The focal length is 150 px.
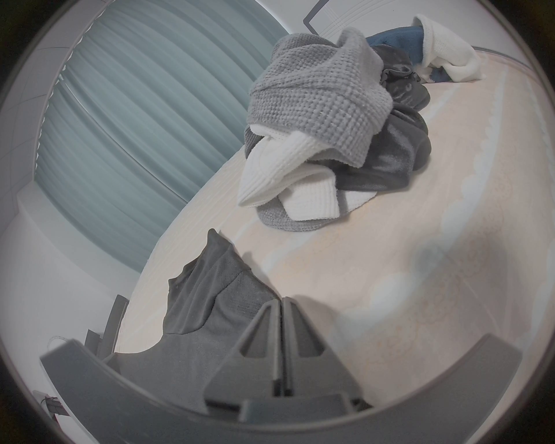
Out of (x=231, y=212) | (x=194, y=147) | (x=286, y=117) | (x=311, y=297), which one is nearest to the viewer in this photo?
(x=286, y=117)

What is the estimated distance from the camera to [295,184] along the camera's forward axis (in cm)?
10.2

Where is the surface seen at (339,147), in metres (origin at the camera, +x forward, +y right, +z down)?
(0.062, 0.028, -0.034)

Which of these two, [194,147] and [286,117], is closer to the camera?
[286,117]

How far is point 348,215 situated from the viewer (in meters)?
0.105

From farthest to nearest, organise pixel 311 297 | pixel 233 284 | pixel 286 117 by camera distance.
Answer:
pixel 233 284
pixel 311 297
pixel 286 117

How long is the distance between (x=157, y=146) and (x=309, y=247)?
5.067 feet

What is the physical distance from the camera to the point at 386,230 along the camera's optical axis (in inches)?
3.15

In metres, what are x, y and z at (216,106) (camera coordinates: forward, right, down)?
(0.964, -0.484, -0.924)

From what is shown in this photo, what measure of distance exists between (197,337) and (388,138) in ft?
0.682

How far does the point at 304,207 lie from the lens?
0.334ft

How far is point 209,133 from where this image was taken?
1075mm

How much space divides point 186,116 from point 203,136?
0.224 meters

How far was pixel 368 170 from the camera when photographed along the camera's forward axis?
0.264 ft

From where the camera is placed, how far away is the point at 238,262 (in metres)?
0.137

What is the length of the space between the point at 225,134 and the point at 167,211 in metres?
0.983

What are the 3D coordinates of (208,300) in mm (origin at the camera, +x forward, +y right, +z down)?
(121, -63, 73)

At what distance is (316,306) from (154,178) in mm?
1657

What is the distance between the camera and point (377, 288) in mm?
66

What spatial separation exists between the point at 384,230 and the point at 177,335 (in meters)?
0.214

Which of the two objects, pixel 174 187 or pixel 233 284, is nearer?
pixel 233 284

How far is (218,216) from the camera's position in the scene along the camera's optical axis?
11.74 inches

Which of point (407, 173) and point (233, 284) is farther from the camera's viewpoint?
point (233, 284)
